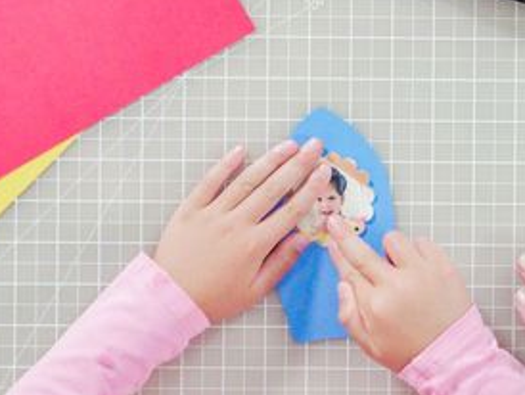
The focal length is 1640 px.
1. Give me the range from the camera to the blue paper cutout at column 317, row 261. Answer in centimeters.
106.8 centimeters
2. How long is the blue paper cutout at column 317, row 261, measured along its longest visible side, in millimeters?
140 millimeters
